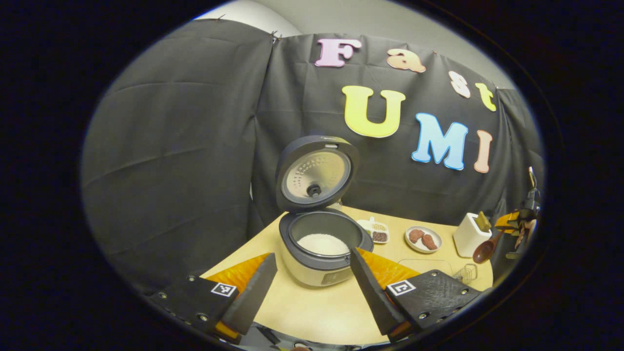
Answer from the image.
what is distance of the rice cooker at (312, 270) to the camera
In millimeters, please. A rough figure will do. ~304 millimetres
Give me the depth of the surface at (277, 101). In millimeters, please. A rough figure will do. ~873 millimetres
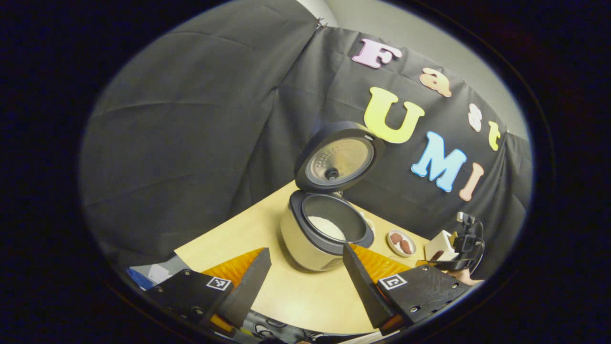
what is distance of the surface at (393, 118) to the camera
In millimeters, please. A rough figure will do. ~749 millimetres
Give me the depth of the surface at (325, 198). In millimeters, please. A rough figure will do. ~520 millimetres
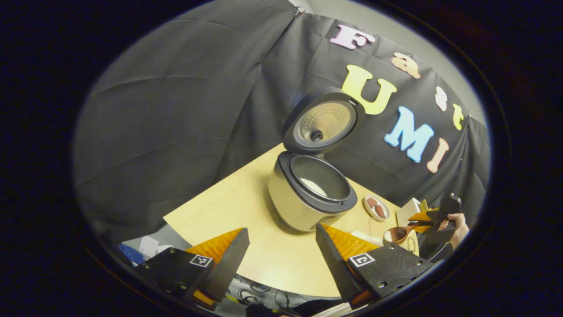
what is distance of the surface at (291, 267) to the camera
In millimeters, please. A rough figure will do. ~282 millimetres
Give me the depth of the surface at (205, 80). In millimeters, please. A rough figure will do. ~546 millimetres
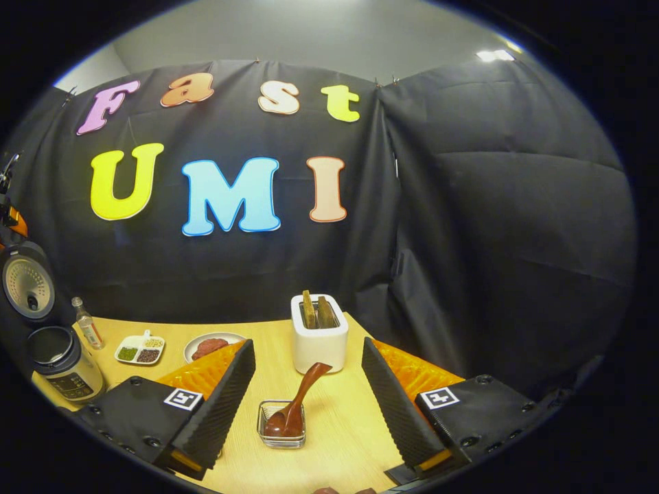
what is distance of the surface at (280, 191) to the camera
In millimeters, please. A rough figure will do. ~855 millimetres
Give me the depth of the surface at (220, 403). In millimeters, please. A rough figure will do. ~62 millimetres
